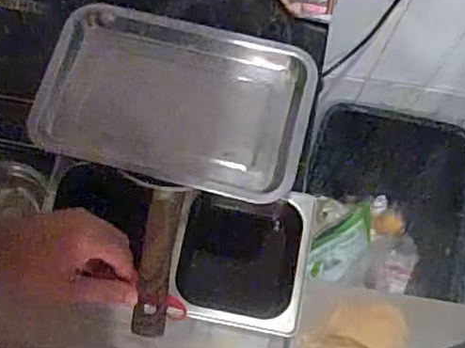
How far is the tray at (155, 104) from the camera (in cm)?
71.9
